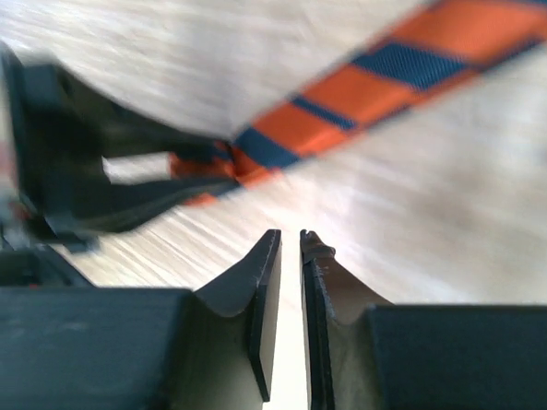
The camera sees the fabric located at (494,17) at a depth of one hundred forty-six millimetres.
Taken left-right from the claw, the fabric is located eighty-four millimetres to the right.
